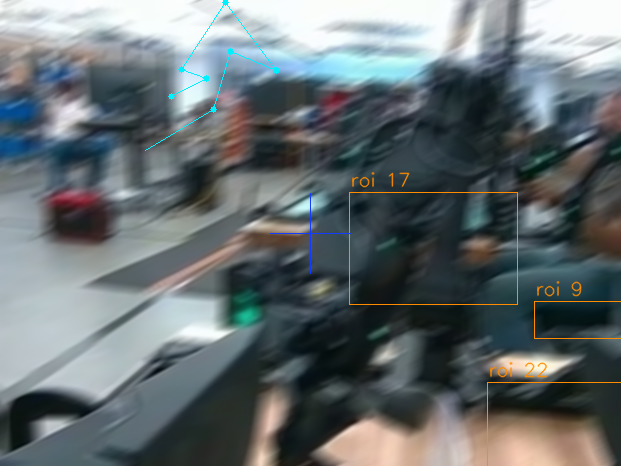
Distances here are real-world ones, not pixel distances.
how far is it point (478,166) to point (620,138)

Around 137cm, point to point.

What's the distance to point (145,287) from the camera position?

About 380cm.

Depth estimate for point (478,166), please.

Maybe 52cm.

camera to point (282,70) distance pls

570cm.

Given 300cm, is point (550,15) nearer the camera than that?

nope

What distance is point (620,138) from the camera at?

Estimated at 162cm.

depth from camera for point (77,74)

Somewhere near 580cm.

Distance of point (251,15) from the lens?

I'd say 558cm.

